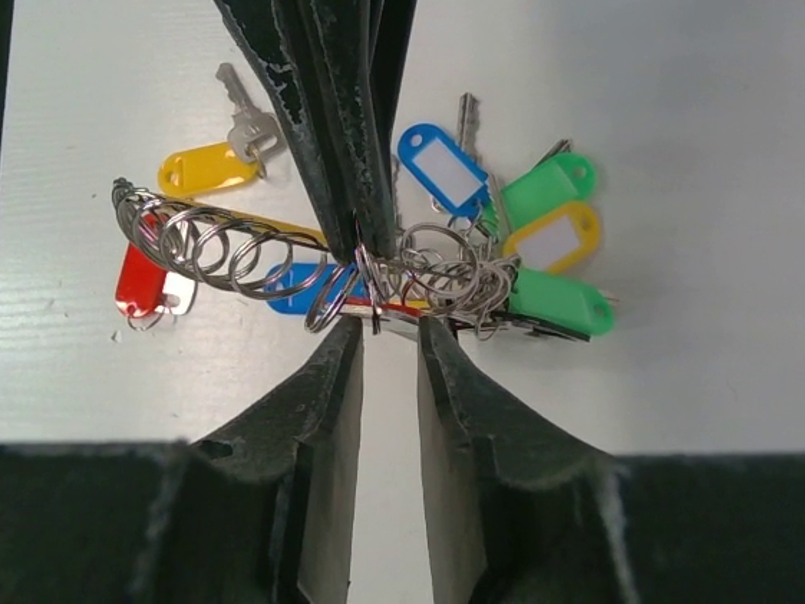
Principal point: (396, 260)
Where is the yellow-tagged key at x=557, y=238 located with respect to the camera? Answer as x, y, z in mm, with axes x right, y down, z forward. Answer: (64, -8, 244)
